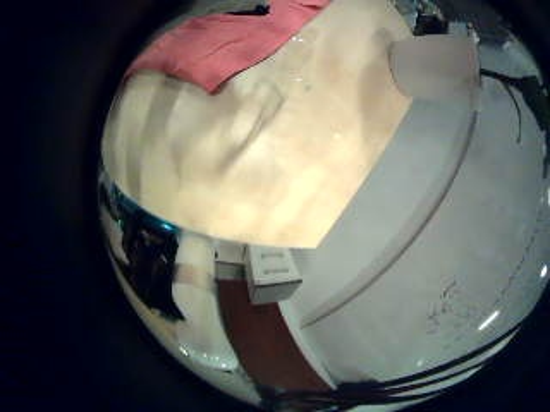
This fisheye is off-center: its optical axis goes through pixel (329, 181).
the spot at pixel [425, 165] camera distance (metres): 0.61
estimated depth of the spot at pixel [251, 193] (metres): 0.22
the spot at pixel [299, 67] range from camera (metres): 0.16
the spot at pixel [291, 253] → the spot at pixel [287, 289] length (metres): 0.37
